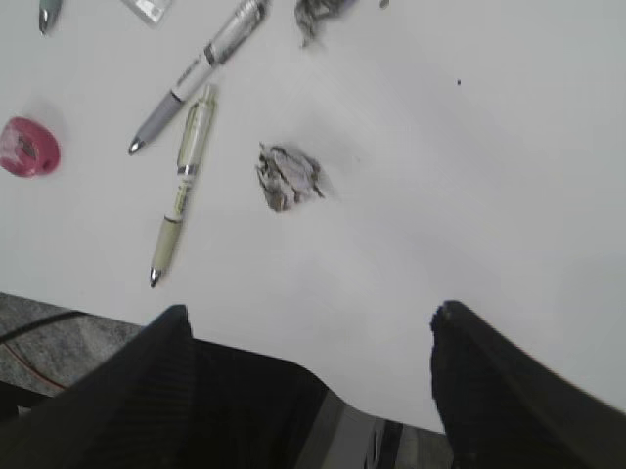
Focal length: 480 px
Q1. How much reach is still needed along the approach axis to get level with the tiny scrap at [288, 173]?
[A] 13 inches [B] 7 inches [C] 49 inches [D] 25 inches
A1. [B] 7 inches

Q2. is the gripper right of the tiny scrap at [288, 173]
[A] No [B] Yes
A2. [B] Yes

